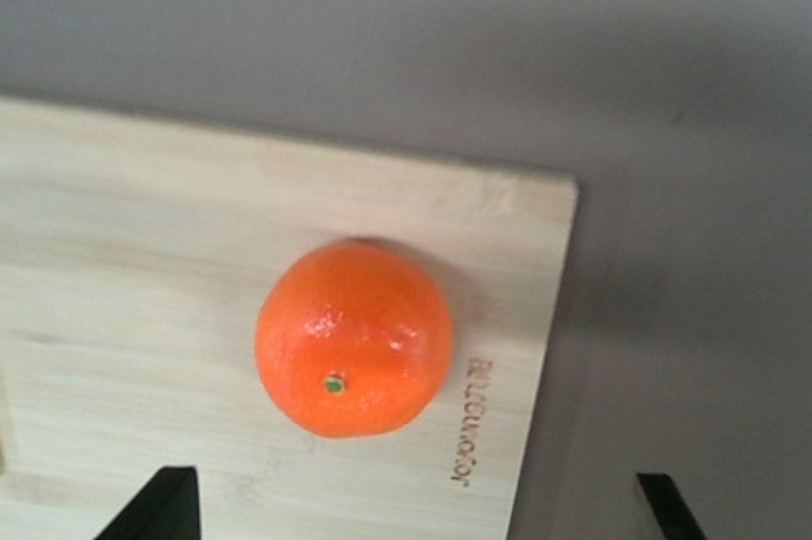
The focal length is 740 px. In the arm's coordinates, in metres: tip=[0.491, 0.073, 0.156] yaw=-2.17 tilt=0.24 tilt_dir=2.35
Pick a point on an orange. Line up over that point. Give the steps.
Orange: pixel (353, 330)
Spot straight below the gripper: (454, 266)
Offset right in the picture ≈ -0.034 m
Offset up in the picture ≈ -0.004 m
Picture right, in the arm's axes = (cos(yaw), sin(yaw)) = (cos(-2.17), sin(-2.17)) = (-0.564, -0.826)
Picture up, in the arm's axes = (-sin(yaw), cos(yaw)) = (0.826, -0.564)
Move = offset right × picture right + offset up × picture up = -0.034 × (-0.564, -0.826) + (-0.004) × (0.826, -0.564) = (0.016, 0.030) m
New position = tip + move = (0.491, 0.073) + (0.016, 0.030) = (0.507, 0.103) m
Length of the move = √(0.016² + 0.030²) = 0.034 m
Already lined up (within 0.02 m)? 0.034 ≥ 0.02, so no
